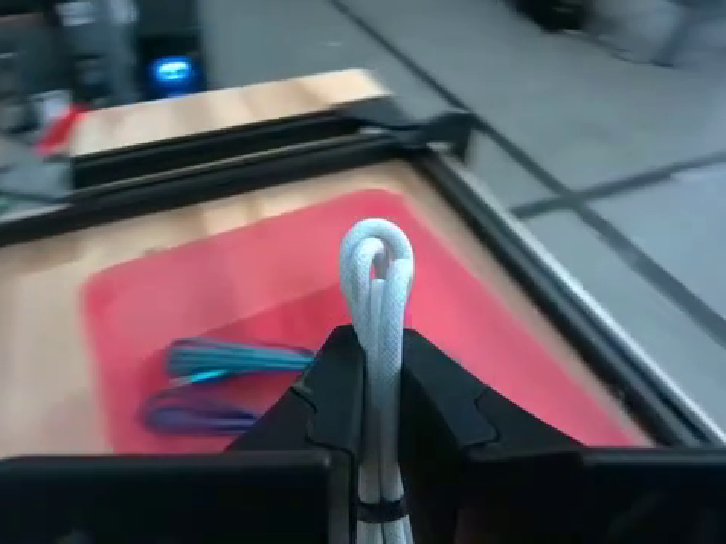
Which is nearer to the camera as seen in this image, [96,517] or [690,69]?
[96,517]

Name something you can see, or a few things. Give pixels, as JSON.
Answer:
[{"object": "looped white cord", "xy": [375, 294]}]

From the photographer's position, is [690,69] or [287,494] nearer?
[287,494]

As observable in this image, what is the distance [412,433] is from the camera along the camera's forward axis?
0.082 m

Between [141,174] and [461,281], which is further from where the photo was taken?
[141,174]

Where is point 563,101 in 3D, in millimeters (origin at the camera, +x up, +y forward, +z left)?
(797, 2356, -932)

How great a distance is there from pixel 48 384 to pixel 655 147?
2.379 metres

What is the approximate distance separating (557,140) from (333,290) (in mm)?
2041

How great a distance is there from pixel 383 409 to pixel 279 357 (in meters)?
0.187

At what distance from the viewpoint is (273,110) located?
492mm

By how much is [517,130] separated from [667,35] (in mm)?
1350

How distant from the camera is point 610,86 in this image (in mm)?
2491

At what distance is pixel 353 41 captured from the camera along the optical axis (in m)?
2.731

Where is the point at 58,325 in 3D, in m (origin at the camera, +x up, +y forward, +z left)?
(-0.033, 0.299, 0.190)

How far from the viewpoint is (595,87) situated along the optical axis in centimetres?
247.2

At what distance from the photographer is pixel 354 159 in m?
0.427

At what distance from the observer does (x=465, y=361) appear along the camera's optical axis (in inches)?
11.54

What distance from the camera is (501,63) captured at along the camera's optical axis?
262.8 centimetres
